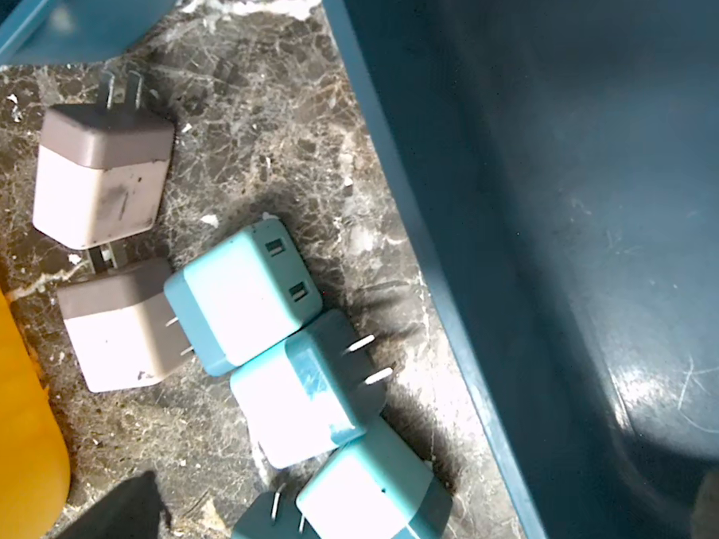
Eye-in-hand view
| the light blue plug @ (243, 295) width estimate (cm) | 5 |
